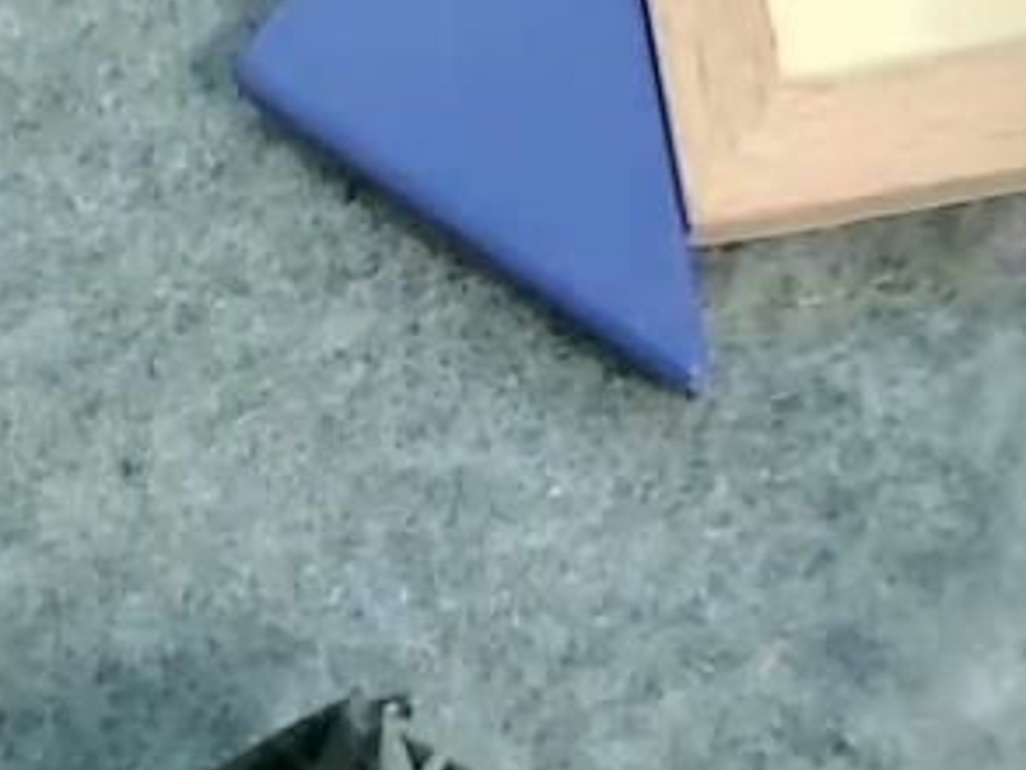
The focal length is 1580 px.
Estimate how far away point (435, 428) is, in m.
0.14
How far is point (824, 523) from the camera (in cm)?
13.1
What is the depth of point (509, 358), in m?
0.14
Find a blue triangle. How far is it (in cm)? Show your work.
Location: (456, 47)
Edges: (249, 92), (645, 19)
Span in the image = sqrt((645 - 249)^2 + (92 - 19)^2) = 403 px
True span ≈ 3.3 cm
Distance from the camera = focal length * true span / span in the image = 1580 * 3.3 / 403 = 12.9 cm
